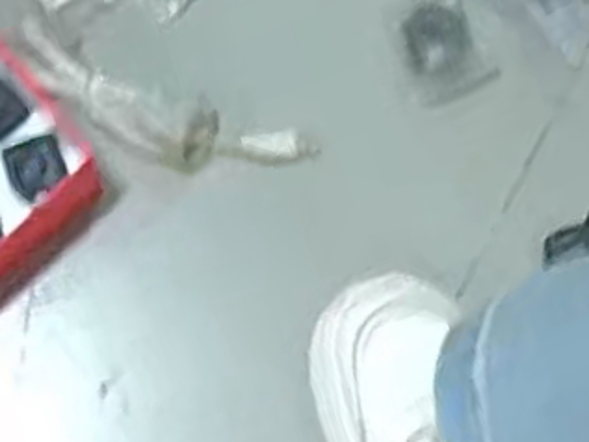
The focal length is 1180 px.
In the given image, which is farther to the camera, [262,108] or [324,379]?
[262,108]

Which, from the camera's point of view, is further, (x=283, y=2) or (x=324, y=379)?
(x=283, y=2)

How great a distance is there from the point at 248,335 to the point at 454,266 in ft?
0.382

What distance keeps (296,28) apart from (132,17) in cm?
9.0

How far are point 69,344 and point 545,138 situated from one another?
0.282m

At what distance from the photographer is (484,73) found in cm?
65.8

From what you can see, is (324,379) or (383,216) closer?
(324,379)

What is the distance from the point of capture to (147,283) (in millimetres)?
617

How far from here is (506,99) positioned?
0.658 meters

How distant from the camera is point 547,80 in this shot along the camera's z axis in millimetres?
662

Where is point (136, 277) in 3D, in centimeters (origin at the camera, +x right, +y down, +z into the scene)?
(-8.3, 3.0, 61.6)

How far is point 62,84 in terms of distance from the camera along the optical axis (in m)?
0.626

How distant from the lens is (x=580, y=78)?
666mm

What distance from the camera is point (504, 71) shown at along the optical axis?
0.660m

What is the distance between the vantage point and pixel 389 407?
538 mm

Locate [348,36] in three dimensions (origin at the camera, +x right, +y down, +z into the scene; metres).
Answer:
(0.029, -0.102, 0.653)

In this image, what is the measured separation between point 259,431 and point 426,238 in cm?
13.7

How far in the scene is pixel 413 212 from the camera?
64.2cm

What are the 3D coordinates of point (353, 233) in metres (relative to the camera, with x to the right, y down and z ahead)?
(0.032, 0.007, 0.639)

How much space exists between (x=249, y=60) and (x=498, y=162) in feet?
0.482

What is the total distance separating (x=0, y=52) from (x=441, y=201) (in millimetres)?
250
